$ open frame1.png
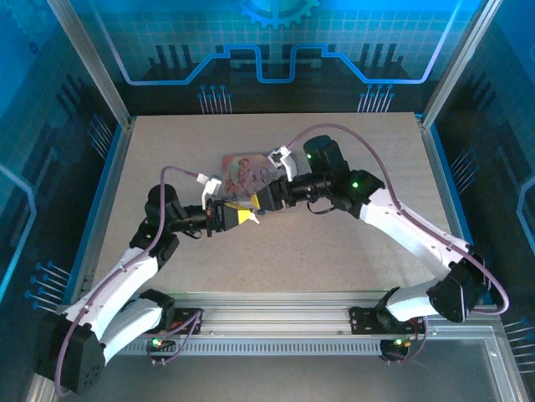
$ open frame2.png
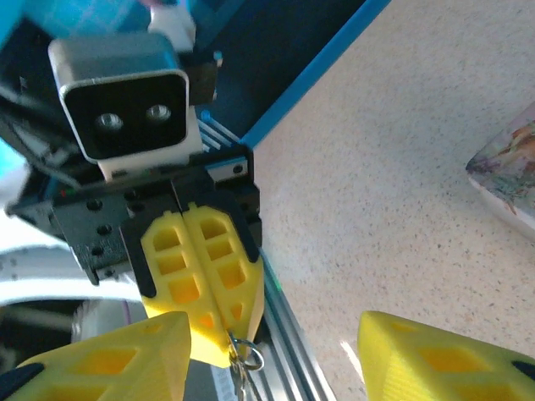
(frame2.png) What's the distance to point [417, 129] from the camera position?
Around 428 mm

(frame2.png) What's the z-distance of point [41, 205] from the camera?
Around 246 mm

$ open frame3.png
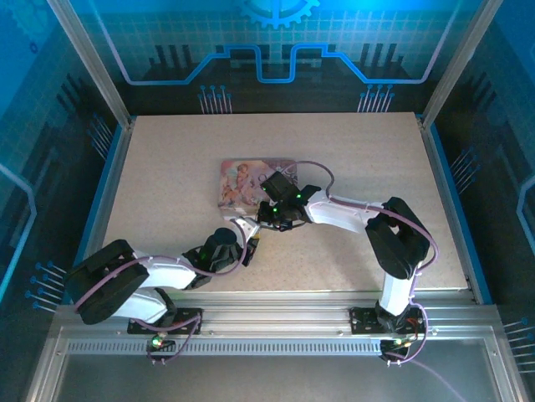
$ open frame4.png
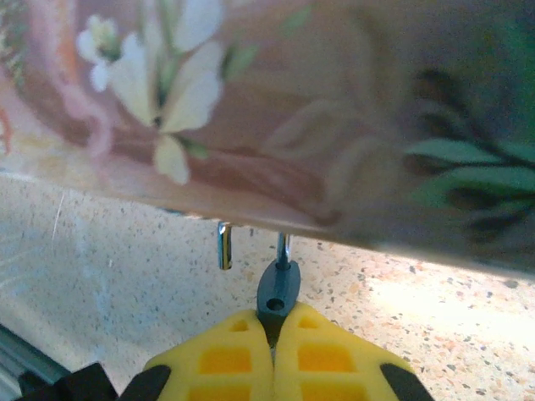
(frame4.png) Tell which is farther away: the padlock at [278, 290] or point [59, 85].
The padlock at [278, 290]

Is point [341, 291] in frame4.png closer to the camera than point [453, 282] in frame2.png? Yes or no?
Yes

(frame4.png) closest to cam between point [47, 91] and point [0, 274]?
Point [47, 91]

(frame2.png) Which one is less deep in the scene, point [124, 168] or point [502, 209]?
Point [124, 168]

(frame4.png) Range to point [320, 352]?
Around 70 mm

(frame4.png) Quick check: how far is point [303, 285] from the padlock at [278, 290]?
Around 67 mm

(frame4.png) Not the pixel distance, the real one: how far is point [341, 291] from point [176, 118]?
Around 113 mm

